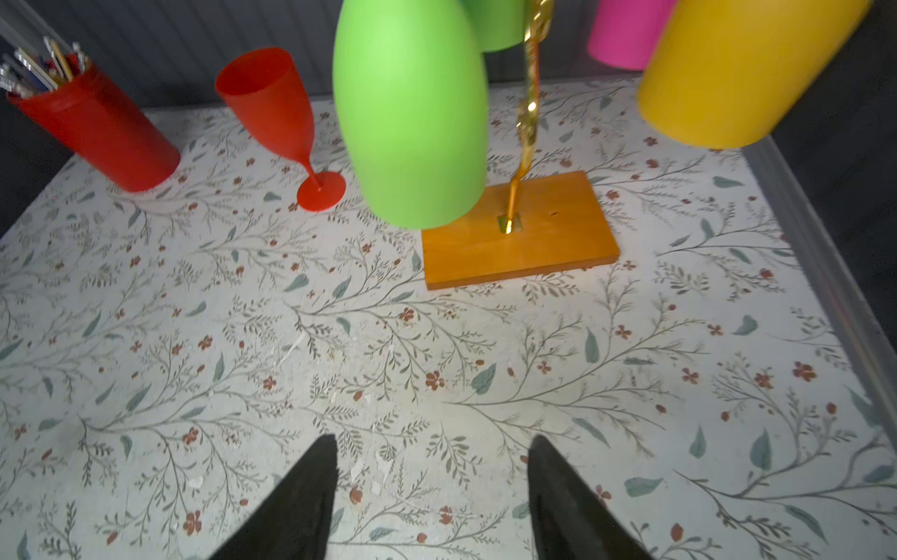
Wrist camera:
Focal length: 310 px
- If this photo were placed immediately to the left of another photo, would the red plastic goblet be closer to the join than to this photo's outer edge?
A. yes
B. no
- B.
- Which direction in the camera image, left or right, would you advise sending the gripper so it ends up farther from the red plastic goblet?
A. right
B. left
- A.
